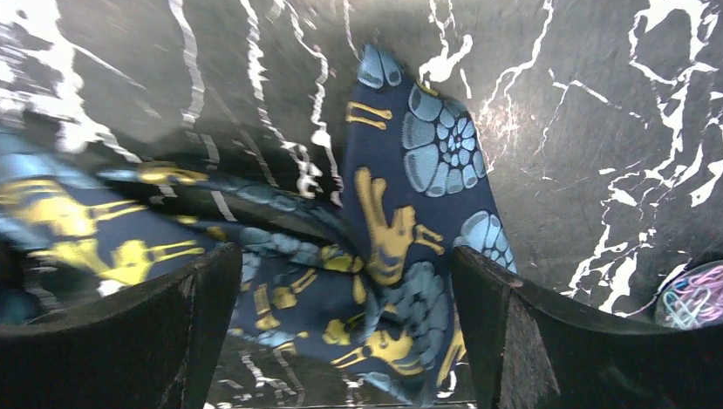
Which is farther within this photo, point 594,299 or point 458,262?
point 594,299

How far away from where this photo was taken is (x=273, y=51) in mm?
151

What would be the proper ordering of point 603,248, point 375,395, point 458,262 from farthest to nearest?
point 375,395
point 603,248
point 458,262

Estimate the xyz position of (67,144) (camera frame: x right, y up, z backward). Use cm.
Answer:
(-13.6, 2.8, -17.4)

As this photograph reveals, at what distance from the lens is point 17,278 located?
0.676ft

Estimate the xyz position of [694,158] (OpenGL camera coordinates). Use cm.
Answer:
(14.2, 2.0, -15.8)

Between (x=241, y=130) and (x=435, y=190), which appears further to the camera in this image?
(x=241, y=130)

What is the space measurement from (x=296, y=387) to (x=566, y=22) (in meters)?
0.239

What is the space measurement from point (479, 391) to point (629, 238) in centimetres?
11.7

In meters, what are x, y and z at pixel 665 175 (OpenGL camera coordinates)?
(0.133, 0.013, -0.162)

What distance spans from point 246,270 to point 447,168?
10.7 cm

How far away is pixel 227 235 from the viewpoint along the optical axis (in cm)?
18.2

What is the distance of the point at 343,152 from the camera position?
6.60 inches

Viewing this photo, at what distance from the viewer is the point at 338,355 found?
0.191m

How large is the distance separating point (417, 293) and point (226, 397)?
0.171 meters

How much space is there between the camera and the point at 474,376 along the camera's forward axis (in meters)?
0.119

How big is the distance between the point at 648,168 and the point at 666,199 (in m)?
0.019

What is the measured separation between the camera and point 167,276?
10.8cm

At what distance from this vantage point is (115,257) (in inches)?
6.41

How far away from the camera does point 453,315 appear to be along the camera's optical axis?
16.3 cm

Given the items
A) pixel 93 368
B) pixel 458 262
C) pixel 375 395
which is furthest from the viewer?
pixel 375 395

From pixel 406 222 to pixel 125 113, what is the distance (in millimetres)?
132
